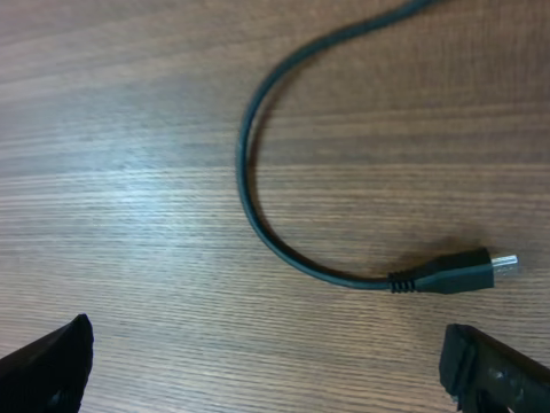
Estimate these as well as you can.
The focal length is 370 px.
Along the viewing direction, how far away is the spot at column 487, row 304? The spot at column 487, row 304 sits about 16.7 cm away.
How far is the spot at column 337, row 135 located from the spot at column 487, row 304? I'd say 10.4 cm.
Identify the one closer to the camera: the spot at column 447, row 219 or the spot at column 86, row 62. The spot at column 447, row 219, I think.
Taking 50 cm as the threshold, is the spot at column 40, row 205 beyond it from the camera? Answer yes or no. No
